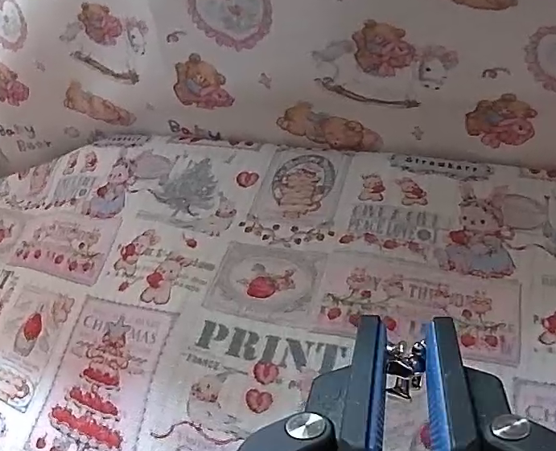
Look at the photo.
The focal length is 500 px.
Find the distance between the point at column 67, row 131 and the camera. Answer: 27.3 cm
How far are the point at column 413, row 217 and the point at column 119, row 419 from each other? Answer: 13.8 cm
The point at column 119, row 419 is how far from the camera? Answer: 16.5 cm
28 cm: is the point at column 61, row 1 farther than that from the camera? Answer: nope
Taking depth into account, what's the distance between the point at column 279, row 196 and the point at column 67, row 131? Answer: 14.8 cm
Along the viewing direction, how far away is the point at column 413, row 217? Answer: 19.0 cm
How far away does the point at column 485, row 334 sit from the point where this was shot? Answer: 15.6 cm
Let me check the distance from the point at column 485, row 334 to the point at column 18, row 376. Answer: 19.1 cm
